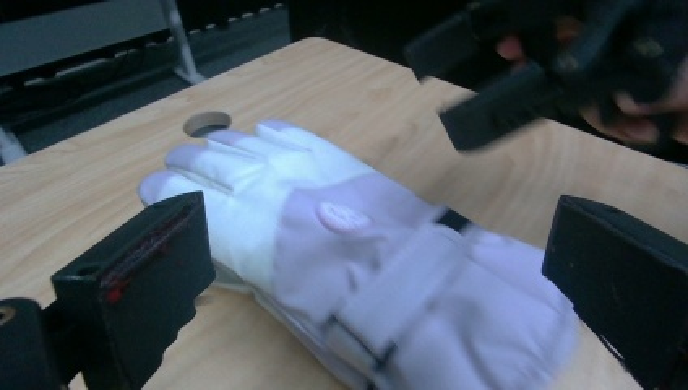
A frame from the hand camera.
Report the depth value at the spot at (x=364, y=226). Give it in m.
0.175m

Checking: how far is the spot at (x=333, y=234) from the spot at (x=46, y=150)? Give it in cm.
33.6cm

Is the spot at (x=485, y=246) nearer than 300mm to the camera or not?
yes

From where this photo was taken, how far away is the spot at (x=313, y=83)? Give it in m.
0.436m

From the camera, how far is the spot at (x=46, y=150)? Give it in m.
0.340m

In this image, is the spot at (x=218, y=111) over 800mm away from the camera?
no

